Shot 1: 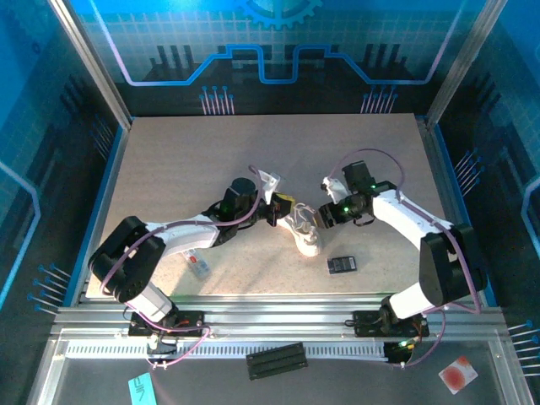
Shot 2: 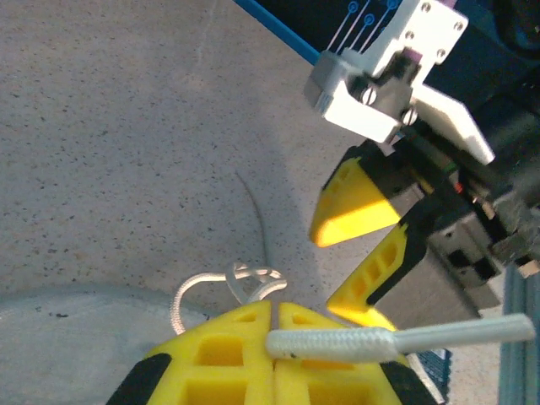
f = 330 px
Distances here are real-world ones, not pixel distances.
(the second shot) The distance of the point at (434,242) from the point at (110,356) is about 16.8 centimetres.
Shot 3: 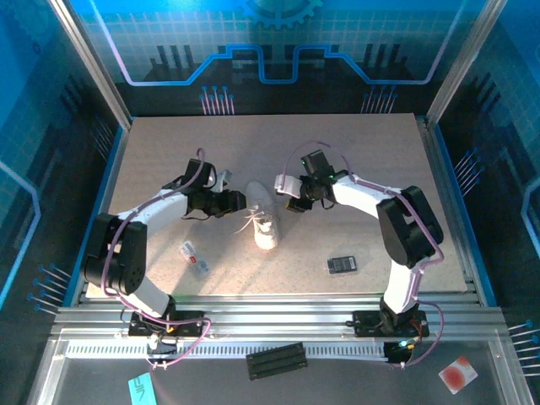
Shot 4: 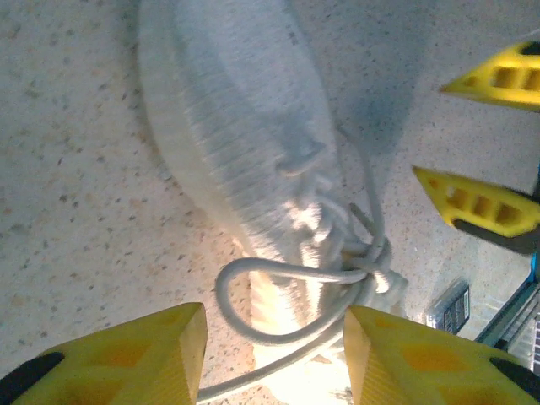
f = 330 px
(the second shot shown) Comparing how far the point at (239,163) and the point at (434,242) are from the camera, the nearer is the point at (434,242).
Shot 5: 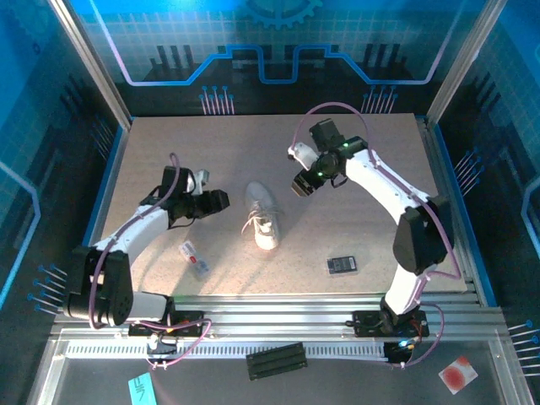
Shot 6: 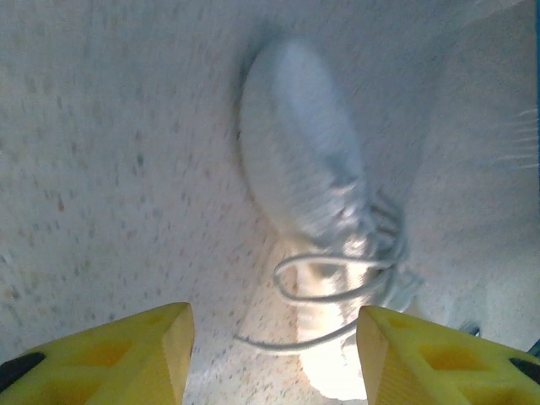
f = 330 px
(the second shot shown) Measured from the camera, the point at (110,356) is 17.0 centimetres away.
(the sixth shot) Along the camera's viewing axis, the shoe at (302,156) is 18.1 centimetres out.
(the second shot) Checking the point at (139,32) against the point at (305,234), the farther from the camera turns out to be the point at (139,32).
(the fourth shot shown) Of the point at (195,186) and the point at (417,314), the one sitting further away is the point at (417,314).
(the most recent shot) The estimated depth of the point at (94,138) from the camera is 15.3 centimetres.
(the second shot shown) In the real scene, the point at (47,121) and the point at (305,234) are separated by 24.6 centimetres, point to point.
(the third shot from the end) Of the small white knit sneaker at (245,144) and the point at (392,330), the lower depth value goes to the point at (392,330).
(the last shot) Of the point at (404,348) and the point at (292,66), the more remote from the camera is the point at (292,66).
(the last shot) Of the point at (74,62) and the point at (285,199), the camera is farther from the point at (285,199).
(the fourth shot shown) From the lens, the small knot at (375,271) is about 13.5 centimetres away.
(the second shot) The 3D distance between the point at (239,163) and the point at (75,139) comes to 14.8 centimetres.
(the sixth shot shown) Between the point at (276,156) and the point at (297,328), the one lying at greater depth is the point at (297,328).
